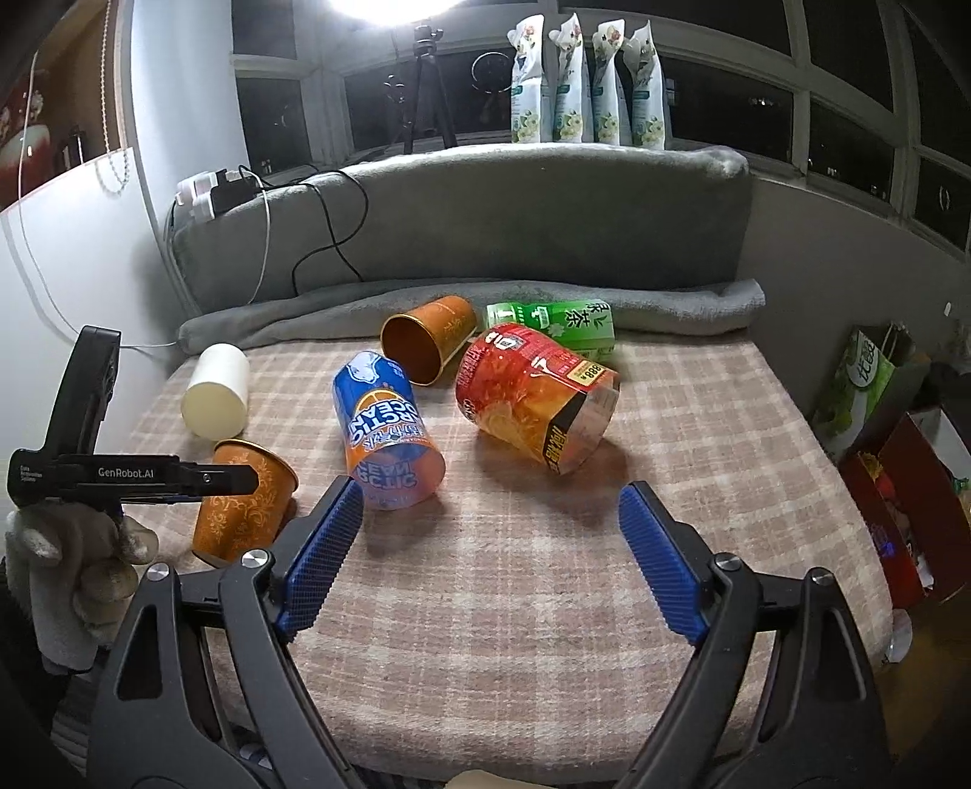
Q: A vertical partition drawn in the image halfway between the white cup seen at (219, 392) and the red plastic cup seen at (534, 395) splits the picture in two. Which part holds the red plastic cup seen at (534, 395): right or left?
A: right
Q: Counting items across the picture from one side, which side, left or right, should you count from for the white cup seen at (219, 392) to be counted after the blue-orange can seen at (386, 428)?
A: right
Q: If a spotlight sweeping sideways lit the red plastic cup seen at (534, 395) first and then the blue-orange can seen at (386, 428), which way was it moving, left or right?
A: left
